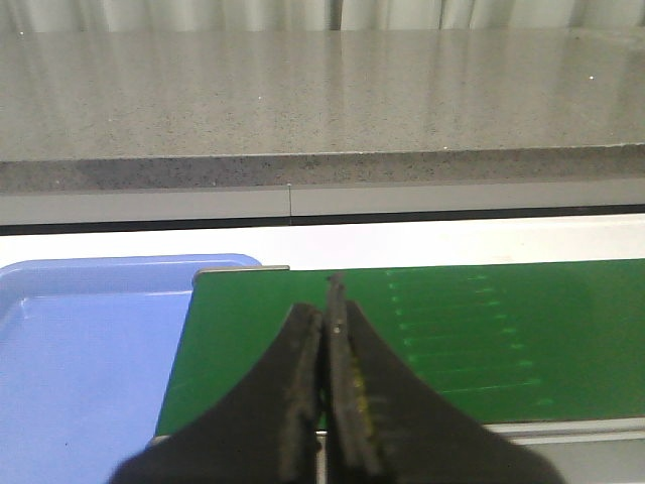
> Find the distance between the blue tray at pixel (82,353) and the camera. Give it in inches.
The distance from the camera to the blue tray at pixel (82,353) is 16.7 in.
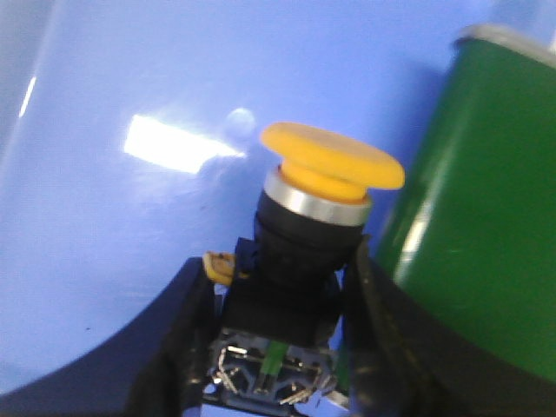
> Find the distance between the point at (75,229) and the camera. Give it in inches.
The distance from the camera to the point at (75,229) is 8.7 in.
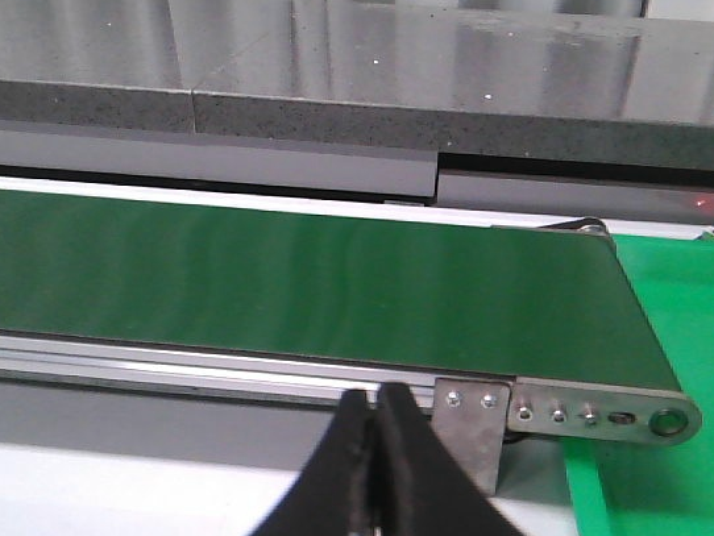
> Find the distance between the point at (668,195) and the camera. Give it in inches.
The distance from the camera to the point at (668,195) is 23.1 in.
